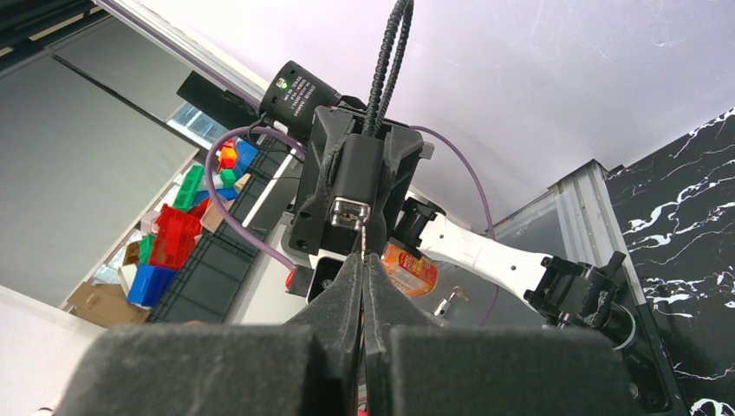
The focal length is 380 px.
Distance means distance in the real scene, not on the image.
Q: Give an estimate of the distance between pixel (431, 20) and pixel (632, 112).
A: The distance is about 35.3 centimetres.
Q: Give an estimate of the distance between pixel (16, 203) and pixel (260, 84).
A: The distance is about 226.2 centimetres.
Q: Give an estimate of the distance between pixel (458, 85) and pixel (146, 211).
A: The distance is about 243.8 centimetres.
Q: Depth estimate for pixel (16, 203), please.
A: Close to 207.2 centimetres.
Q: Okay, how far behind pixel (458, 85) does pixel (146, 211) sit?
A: Around 182.2 centimetres deeper.
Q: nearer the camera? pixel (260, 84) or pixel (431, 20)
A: Pixel (431, 20) is closer.
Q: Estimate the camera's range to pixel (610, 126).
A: The depth is 61.9 centimetres.
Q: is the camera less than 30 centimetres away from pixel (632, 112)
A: nope
